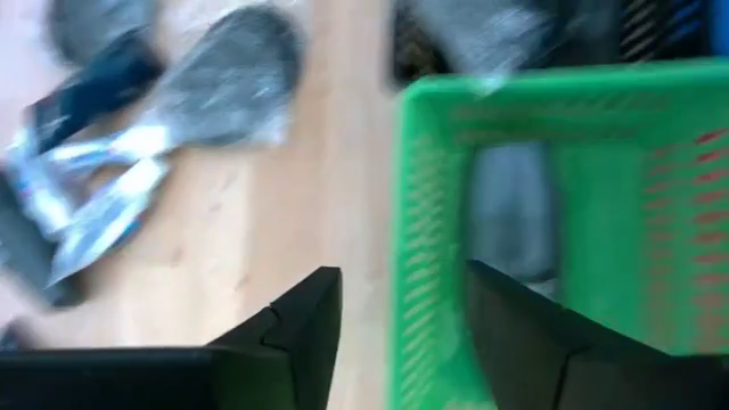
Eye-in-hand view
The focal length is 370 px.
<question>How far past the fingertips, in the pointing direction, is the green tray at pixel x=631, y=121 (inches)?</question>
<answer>2.0 inches.</answer>
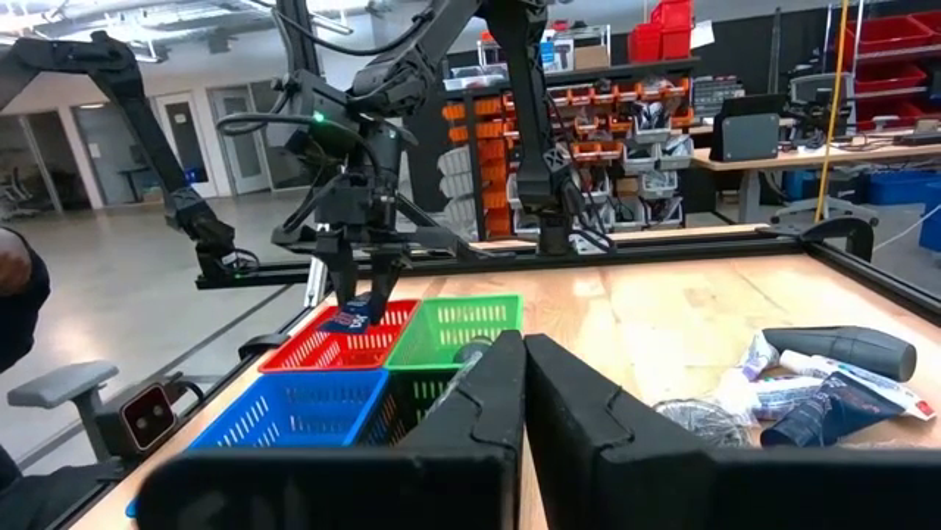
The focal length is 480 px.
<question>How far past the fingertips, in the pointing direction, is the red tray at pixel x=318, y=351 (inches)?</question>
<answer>13.7 inches.</answer>
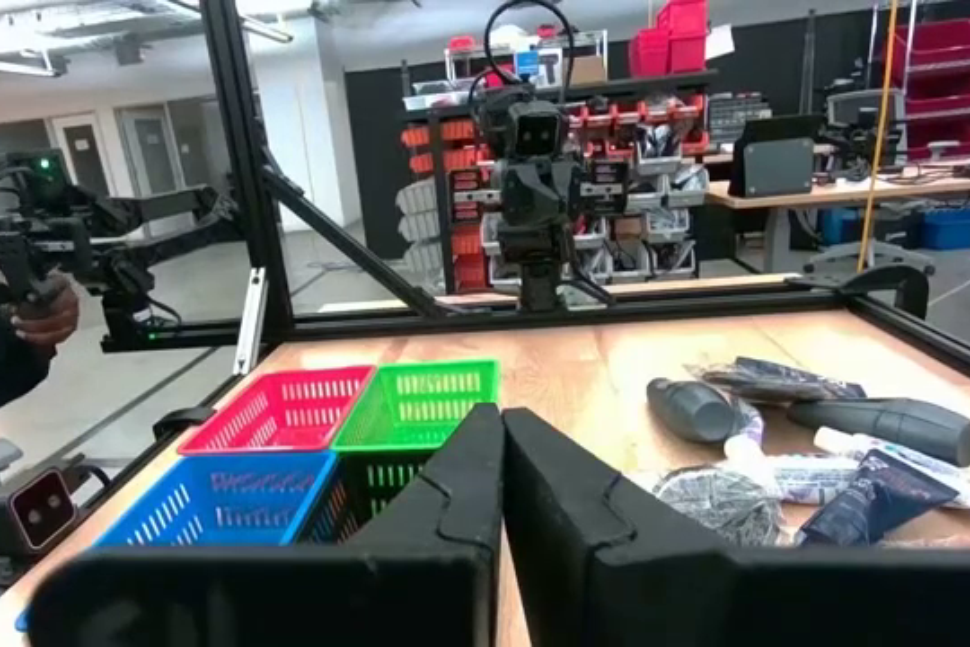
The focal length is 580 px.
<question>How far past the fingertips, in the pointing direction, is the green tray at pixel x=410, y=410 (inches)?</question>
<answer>14.5 inches.</answer>
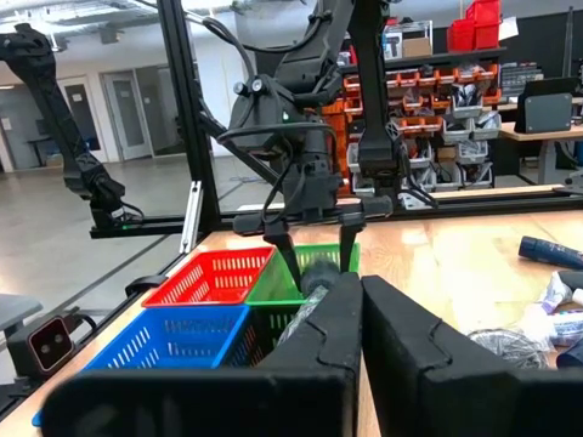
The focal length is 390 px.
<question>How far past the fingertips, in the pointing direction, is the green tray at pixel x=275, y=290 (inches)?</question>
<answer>12.1 inches.</answer>
